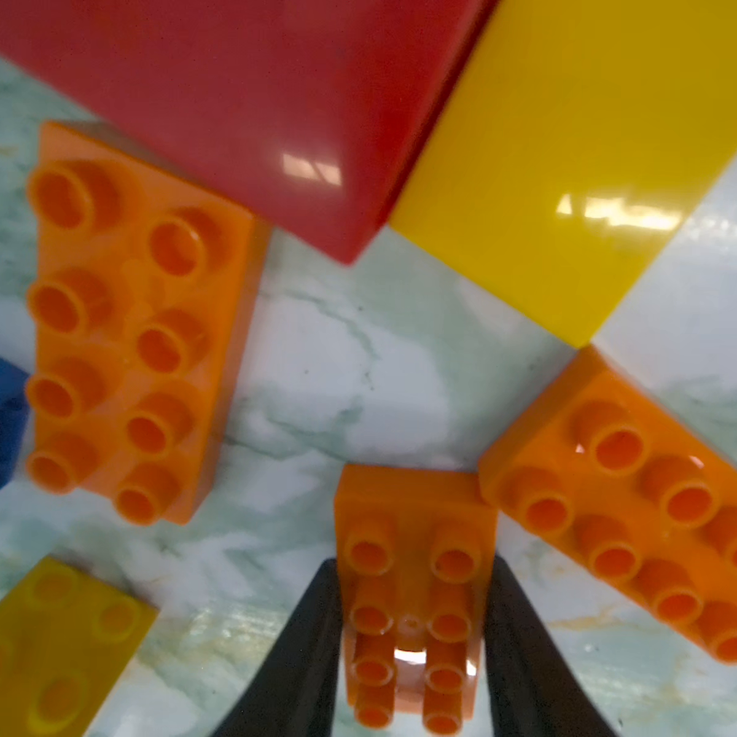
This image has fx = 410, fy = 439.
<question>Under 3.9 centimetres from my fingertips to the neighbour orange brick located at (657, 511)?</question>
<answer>No.</answer>
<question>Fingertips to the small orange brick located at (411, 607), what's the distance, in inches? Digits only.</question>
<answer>0.4</answer>
